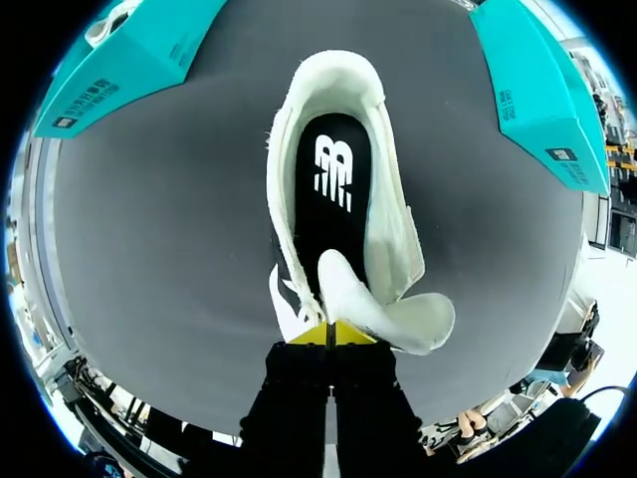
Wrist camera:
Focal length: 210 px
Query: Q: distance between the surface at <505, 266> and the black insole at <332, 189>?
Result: Approximately 29.7 cm.
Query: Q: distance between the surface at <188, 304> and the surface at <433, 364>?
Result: Approximately 36.9 cm.
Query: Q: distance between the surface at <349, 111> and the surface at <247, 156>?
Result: Approximately 10.8 cm.
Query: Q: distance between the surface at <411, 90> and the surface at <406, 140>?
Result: Approximately 6.8 cm.
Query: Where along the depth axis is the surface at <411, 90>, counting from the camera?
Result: Approximately 17.6 cm.
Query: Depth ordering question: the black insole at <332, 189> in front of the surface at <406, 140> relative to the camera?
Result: yes
